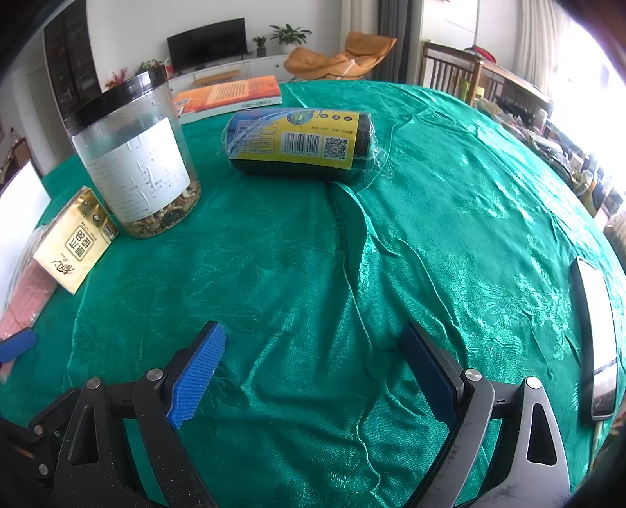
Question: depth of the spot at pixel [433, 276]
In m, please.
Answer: I'd say 0.132 m.

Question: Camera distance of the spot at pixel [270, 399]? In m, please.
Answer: 0.095 m from the camera.

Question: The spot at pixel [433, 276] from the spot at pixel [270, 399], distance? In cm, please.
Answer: Roughly 11.3 cm.

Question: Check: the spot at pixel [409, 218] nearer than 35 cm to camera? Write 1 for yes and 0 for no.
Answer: 1

